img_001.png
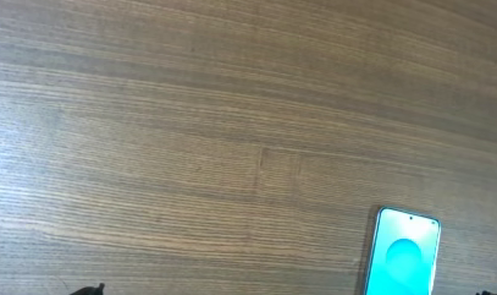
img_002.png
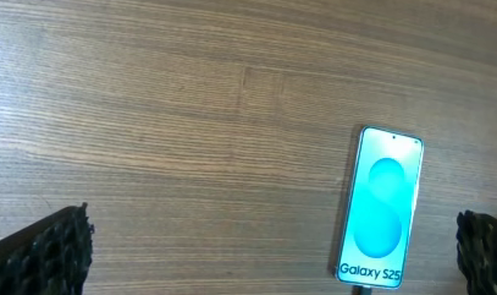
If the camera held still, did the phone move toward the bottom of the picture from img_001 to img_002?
No.
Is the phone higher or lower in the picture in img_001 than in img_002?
Lower.
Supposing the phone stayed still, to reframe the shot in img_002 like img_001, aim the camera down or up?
Up.
